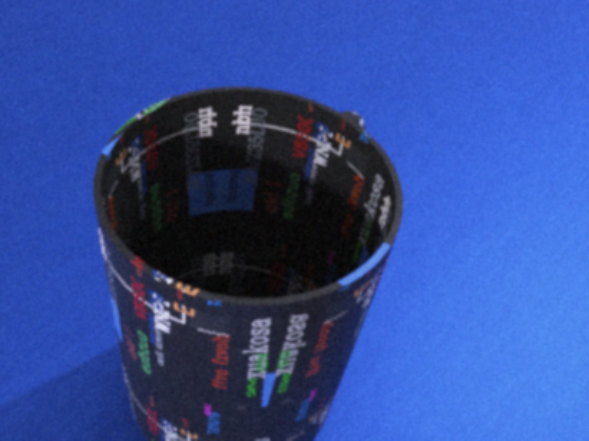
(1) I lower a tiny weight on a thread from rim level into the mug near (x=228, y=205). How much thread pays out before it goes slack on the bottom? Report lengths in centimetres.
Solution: 11.6
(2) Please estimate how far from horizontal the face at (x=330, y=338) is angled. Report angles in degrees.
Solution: 87
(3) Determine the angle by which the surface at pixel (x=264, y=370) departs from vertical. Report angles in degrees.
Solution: 3
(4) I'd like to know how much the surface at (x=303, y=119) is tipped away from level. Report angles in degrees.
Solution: 88
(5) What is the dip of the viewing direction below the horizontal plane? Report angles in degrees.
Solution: 46
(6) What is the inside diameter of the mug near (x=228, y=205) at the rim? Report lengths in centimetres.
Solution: 9.3
